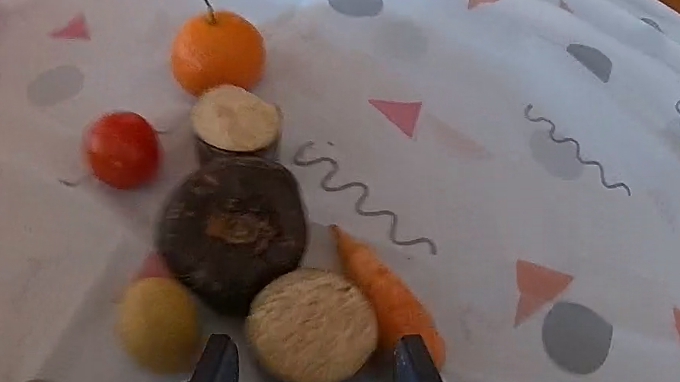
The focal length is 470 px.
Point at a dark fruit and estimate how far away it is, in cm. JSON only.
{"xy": [233, 228], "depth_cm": 13.7}
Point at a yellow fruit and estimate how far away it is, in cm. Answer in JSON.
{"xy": [157, 331], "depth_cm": 12.3}
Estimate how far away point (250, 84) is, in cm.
19.2
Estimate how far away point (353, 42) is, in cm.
22.2
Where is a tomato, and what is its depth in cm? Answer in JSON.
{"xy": [119, 146], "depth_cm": 15.4}
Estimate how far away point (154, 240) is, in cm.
15.7
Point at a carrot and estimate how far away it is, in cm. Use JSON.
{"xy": [402, 314], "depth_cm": 13.3}
